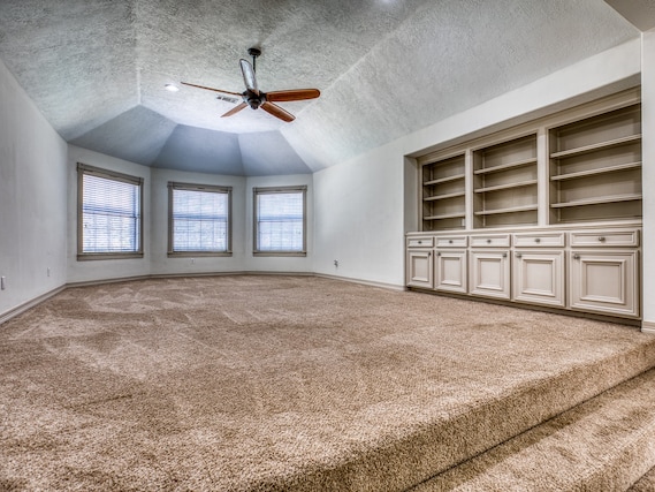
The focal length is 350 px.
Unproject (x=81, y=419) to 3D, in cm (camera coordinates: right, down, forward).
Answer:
(-91, 65, 136)

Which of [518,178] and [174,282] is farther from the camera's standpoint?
[174,282]

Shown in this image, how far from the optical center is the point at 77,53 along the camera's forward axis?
359cm

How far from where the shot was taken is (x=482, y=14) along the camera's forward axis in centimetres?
317

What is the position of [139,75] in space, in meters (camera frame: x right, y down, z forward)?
(-2.42, -2.20, 4.70)

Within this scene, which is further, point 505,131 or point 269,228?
point 269,228

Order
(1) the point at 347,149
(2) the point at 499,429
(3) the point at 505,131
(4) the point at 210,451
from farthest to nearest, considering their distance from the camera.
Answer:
(1) the point at 347,149 > (3) the point at 505,131 > (2) the point at 499,429 > (4) the point at 210,451

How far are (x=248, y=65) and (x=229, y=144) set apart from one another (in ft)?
13.1

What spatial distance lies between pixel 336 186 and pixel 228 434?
20.2ft

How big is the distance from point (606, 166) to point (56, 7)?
4995mm

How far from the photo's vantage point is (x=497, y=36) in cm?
329

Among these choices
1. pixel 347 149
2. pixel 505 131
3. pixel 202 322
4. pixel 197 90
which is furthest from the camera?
pixel 347 149

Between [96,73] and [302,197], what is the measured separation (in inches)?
179

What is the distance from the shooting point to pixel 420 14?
341 centimetres

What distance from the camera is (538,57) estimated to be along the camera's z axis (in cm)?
327

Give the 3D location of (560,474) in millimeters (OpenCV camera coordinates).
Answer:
(821, 804, 1214)

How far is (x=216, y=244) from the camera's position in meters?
8.29

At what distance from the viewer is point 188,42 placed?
12.9 ft

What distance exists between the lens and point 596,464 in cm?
126

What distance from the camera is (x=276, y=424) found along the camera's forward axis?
128cm

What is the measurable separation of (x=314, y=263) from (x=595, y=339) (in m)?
5.90

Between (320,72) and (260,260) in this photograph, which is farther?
(260,260)

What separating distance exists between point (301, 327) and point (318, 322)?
9.8 inches
